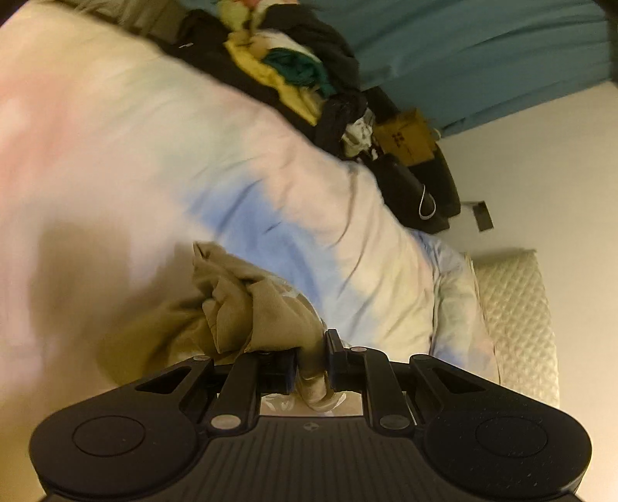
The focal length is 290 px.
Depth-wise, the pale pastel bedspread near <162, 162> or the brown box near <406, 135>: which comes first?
The pale pastel bedspread
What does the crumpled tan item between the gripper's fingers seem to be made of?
It seems to be made of soft fabric.
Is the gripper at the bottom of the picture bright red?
No, it's black.
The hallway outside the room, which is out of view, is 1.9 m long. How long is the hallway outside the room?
1.9 m
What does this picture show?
A gripper is over a bed with a pastel cover and a crumpled tan cloth, with a pile of clothes and a blue-green curtain in the background.
